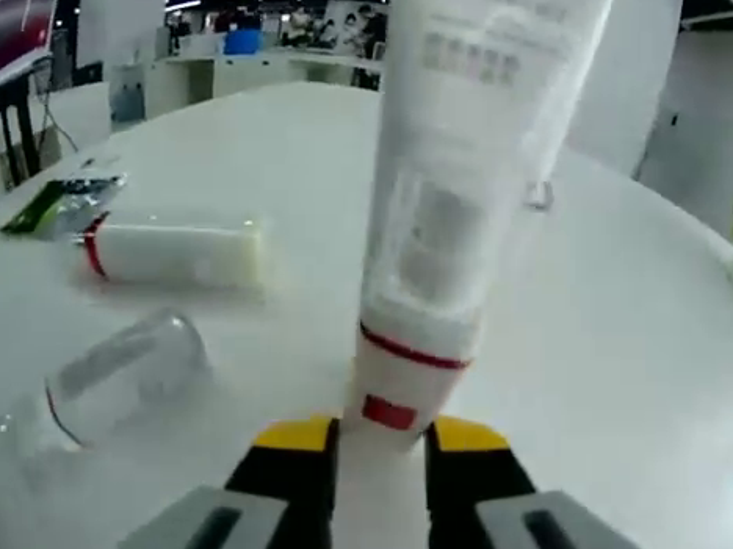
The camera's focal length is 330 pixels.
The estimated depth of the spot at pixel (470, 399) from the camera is 0.15 m.
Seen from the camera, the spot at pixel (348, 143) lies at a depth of 0.43 m.
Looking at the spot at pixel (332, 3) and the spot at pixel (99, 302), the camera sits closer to the spot at pixel (99, 302).
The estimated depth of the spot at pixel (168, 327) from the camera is 0.13 m.
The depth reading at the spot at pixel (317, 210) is 0.27 m.
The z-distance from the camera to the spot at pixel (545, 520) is 0.05 m.
